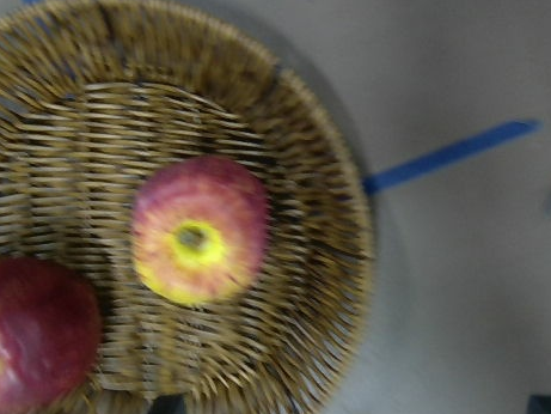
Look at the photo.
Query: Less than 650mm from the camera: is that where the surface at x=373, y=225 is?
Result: Yes
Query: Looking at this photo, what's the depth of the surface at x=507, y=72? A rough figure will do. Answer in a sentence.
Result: Its depth is about 290mm.
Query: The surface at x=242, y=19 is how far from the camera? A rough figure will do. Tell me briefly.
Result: Looks like 300mm.
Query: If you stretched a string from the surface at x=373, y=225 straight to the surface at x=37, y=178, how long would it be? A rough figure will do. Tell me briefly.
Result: ~188mm
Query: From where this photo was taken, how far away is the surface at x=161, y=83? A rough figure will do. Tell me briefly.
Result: 303mm from the camera.
